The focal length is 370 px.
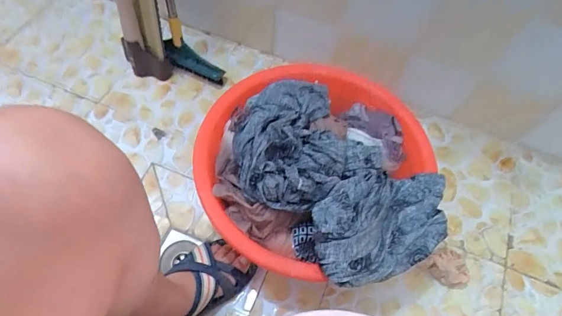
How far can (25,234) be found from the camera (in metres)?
0.186

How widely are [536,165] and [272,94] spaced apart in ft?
1.941

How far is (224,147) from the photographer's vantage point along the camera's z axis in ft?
2.045

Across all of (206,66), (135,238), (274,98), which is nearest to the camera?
(135,238)

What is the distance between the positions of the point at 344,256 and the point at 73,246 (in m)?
0.349

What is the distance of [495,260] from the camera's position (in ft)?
2.225

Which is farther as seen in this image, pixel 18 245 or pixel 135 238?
pixel 135 238

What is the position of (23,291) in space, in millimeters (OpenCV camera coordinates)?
(-137, 71, 196)

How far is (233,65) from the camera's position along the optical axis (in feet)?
2.941

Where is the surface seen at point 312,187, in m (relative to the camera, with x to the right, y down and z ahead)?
(0.045, 0.043, 0.536)

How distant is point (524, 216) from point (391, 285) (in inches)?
12.32

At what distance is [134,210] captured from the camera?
252 millimetres

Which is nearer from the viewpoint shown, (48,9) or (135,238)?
(135,238)

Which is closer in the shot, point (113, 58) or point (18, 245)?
point (18, 245)

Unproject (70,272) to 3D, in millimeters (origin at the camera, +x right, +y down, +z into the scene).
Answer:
(-119, 65, 208)

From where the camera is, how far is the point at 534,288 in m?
0.655

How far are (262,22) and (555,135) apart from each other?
677 mm

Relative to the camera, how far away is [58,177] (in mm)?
191

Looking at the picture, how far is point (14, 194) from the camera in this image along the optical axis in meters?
0.181

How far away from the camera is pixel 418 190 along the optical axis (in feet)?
1.847

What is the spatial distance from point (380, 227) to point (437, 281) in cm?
22.4

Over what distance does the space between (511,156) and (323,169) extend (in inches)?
19.85

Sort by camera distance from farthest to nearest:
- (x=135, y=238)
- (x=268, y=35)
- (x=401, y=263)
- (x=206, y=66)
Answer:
(x=268, y=35), (x=206, y=66), (x=401, y=263), (x=135, y=238)
